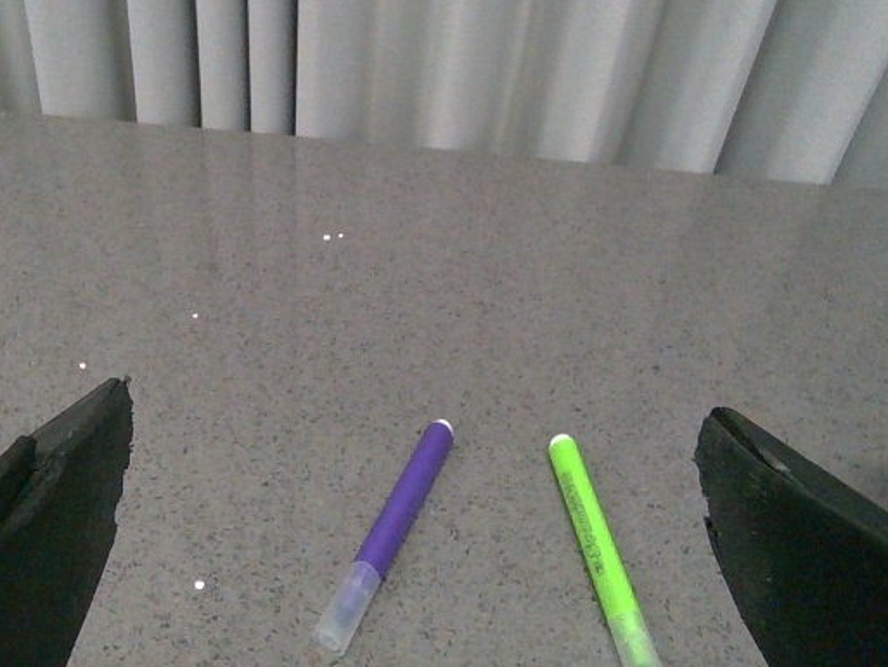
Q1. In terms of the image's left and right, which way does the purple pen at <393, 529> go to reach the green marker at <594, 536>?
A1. Right.

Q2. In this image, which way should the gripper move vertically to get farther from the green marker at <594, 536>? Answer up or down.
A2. Up.

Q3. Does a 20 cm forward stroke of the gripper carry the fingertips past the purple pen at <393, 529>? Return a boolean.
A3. True

